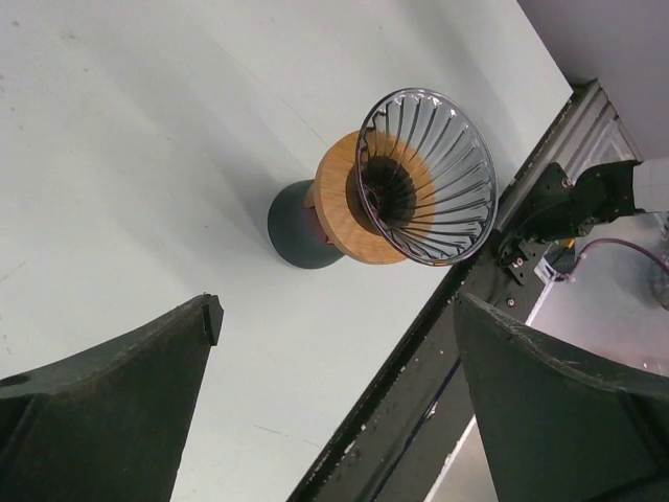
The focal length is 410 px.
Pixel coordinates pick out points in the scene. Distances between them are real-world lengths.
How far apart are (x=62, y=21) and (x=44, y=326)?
253 mm

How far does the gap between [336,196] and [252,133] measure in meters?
0.171

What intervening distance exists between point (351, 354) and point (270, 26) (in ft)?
1.170

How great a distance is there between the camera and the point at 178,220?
367 millimetres

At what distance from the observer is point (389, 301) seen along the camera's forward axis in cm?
46.4

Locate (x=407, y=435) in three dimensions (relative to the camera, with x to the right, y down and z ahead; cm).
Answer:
(7.7, 20.3, 45.5)

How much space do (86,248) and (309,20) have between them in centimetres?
33.1

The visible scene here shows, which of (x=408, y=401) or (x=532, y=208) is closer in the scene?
(x=408, y=401)

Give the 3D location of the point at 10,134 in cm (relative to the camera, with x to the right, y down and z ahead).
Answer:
(-25.6, -9.3, 31.6)

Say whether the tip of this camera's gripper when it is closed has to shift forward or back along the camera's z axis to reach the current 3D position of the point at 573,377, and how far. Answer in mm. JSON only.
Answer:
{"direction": "back", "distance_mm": 74}

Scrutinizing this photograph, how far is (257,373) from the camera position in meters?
0.387

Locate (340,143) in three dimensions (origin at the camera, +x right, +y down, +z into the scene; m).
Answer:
(0.002, -0.078, 0.289)

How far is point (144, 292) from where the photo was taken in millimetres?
350

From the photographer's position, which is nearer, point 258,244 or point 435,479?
point 258,244

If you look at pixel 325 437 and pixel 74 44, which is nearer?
pixel 74 44

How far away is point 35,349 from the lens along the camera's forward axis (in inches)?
12.25

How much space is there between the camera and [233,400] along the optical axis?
0.375 m

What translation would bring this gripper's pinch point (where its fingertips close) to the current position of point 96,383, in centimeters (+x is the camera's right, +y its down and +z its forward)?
(-4.4, 0.7, -7.3)

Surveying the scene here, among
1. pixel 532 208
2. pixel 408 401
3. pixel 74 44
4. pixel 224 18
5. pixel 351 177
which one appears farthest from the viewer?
pixel 532 208

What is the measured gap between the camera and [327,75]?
1.490ft

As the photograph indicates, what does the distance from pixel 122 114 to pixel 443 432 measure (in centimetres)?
47.1

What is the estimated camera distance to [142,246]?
35.2 centimetres

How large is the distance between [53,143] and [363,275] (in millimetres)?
308

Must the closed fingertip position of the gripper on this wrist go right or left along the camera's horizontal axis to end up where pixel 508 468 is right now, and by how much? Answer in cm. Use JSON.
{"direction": "right", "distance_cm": 4.5}

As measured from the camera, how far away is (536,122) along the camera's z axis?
2.030 feet

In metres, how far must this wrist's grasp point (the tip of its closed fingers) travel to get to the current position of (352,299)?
0.295

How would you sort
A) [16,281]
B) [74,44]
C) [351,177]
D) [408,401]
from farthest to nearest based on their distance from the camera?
[408,401] → [74,44] → [16,281] → [351,177]
